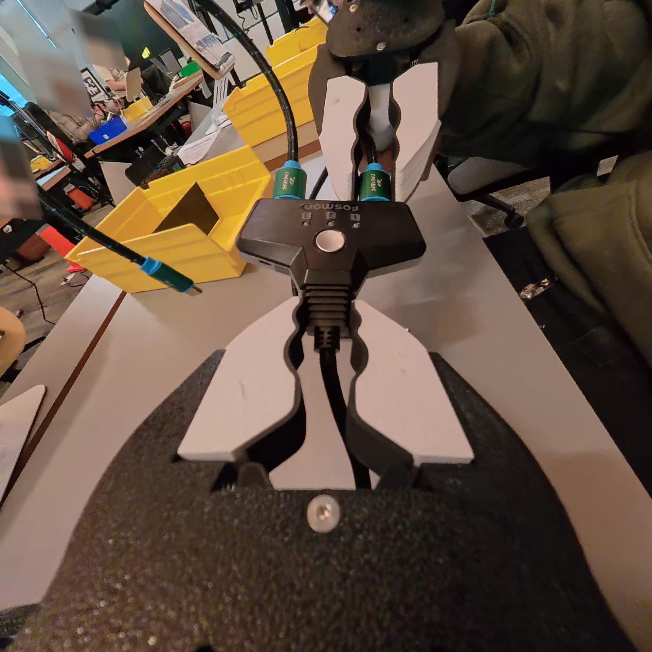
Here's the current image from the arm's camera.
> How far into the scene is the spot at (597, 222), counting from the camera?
Seen from the camera, the spot at (597, 222) lies at a depth of 0.218 meters.
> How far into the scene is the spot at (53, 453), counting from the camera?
Seen from the camera, the spot at (53, 453) lies at a depth of 0.334 meters.
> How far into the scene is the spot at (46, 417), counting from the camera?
Seen from the camera, the spot at (46, 417) lies at a depth of 0.383 meters.
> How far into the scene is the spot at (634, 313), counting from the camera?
Seen from the camera, the spot at (634, 313) lies at a depth of 0.186 meters.
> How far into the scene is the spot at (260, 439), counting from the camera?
Seen from the camera, the spot at (260, 439) lies at a depth of 0.065 meters.
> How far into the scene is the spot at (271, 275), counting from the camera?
Seen from the camera, the spot at (271, 275) lies at a depth of 0.393 meters.
